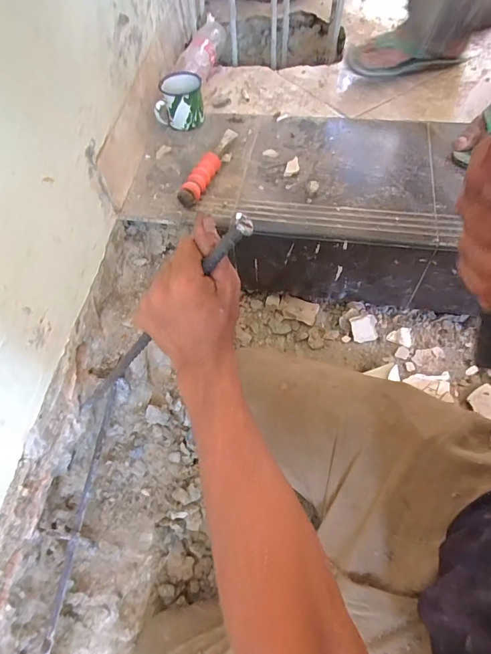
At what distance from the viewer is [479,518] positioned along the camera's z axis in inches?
14.78

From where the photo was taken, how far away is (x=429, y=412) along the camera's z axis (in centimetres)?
43.8

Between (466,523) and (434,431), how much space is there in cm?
9.0

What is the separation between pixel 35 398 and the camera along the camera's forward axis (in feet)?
1.458

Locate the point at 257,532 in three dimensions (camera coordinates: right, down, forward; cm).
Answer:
(0.8, 14.2, 26.8)

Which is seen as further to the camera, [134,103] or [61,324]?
[134,103]

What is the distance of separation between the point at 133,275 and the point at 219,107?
39.5cm

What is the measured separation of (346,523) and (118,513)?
327 mm

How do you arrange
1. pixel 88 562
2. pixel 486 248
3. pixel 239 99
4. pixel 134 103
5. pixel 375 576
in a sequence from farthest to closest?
pixel 239 99, pixel 134 103, pixel 88 562, pixel 375 576, pixel 486 248

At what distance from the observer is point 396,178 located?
0.623m

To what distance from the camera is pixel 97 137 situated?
20.92 inches

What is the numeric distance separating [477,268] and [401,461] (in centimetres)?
24.7

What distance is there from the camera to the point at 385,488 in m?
0.418

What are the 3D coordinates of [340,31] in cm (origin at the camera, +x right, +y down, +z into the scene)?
(21.4, -66.8, 87.9)

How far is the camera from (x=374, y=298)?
0.675m

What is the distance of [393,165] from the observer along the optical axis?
63.8 cm

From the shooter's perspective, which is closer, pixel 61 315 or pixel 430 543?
pixel 430 543

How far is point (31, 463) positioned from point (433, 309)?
0.651 m

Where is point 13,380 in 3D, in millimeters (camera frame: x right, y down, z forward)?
(-238, 55, 399)

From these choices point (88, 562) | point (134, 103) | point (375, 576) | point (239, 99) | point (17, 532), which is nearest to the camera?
point (375, 576)

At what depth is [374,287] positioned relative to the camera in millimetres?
650

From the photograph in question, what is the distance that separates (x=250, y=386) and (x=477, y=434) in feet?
0.855
